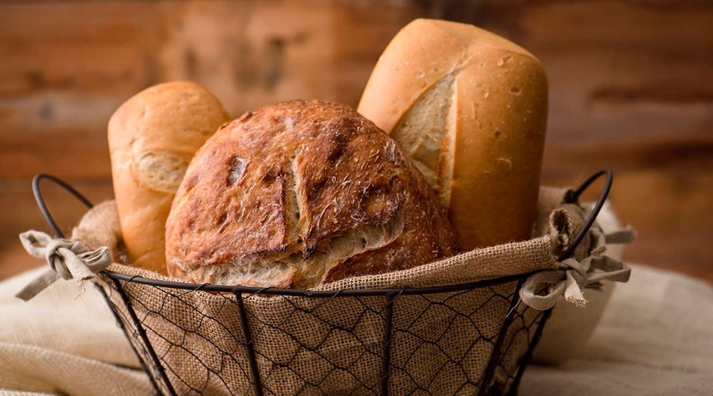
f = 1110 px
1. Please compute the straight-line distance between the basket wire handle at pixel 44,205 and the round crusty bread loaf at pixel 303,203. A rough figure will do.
221 mm
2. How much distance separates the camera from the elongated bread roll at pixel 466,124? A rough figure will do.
845 mm
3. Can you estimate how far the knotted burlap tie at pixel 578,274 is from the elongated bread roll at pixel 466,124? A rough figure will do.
157 mm
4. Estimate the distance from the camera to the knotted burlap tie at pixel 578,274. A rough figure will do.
751 mm
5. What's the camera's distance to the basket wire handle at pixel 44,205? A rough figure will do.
851 mm
